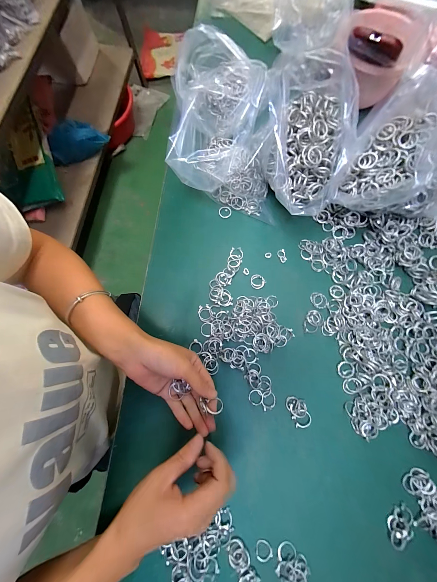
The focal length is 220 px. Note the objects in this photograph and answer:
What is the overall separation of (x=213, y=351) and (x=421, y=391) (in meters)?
0.296

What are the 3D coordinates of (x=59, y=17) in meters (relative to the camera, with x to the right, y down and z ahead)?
(-0.710, -1.225, 0.989)

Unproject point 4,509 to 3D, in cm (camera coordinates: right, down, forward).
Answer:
(-14.5, 14.8, 14.9)

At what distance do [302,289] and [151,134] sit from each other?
1.433m

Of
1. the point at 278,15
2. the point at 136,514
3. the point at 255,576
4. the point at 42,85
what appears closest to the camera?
the point at 136,514

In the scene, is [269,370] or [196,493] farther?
[269,370]

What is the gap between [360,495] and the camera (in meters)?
0.289

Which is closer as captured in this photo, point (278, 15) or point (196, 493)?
point (196, 493)

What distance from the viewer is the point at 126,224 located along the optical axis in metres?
1.200

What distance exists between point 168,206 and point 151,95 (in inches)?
58.69

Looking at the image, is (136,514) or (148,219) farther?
(148,219)

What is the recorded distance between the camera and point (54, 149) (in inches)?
37.95

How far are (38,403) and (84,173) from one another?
3.728 ft

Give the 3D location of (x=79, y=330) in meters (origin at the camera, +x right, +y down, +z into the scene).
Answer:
(-0.166, 0.047, 0.264)

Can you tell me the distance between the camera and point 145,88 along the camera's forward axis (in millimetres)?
1375

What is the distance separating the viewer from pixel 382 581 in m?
0.265

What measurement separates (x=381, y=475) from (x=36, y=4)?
1479 mm

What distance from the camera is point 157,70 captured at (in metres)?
1.432

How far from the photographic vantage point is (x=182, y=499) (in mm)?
195

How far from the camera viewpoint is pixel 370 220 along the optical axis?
36.6 centimetres

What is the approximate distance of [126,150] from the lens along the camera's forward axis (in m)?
1.295

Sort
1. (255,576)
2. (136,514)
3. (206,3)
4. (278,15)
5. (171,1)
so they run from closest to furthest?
(136,514) → (255,576) → (278,15) → (206,3) → (171,1)

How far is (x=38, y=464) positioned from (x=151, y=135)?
62.11 inches
